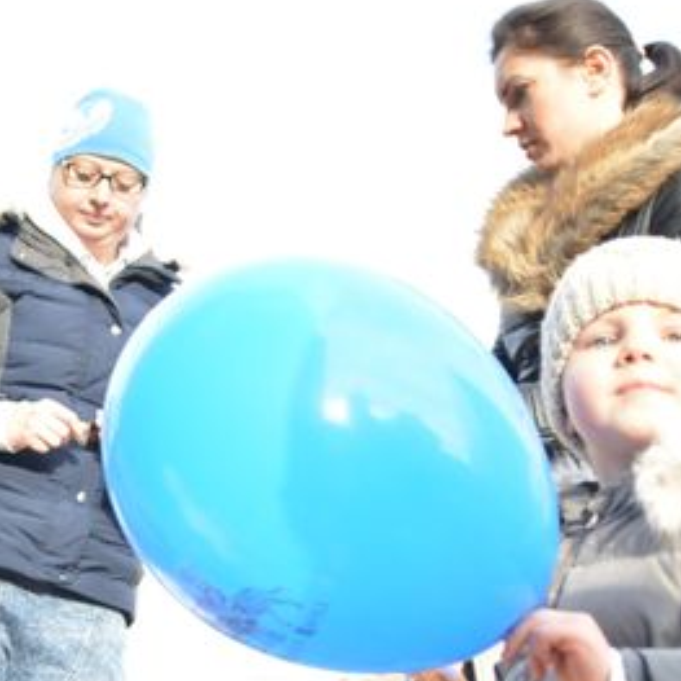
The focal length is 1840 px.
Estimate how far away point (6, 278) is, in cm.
269.1
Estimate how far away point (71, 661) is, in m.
2.552
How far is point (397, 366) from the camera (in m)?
1.889
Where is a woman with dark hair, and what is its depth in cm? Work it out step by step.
Pixel: (602, 159)
Opposite edges: (550, 444), (602, 3)
Size in the image = √((602 - 550)² + (444 - 3)²) = 444 px
Physical size ≈ 61.2 cm
Distance = focal length × physical size / size in the image = 1840 × 61.2 / 444 = 253.6 cm
